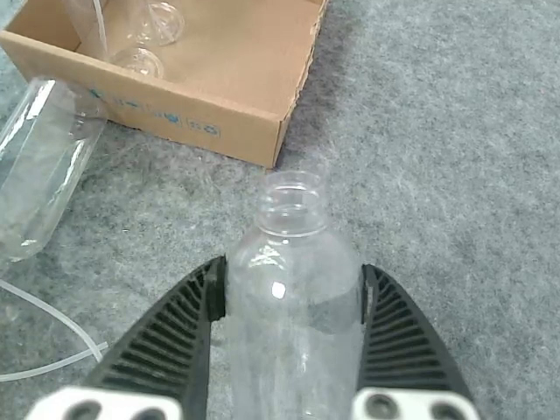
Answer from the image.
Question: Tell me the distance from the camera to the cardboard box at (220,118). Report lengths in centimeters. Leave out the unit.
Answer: 21.3

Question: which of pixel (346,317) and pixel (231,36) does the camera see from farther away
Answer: pixel (231,36)

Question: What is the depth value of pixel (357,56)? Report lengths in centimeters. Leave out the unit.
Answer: 29.3

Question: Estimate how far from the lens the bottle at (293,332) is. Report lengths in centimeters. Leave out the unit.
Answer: 13.4

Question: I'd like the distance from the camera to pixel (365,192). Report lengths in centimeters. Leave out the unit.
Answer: 25.1

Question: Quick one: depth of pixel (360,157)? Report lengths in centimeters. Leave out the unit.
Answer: 26.0

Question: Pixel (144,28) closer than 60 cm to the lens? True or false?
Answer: true

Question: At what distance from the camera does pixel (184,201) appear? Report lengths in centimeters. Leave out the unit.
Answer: 24.0

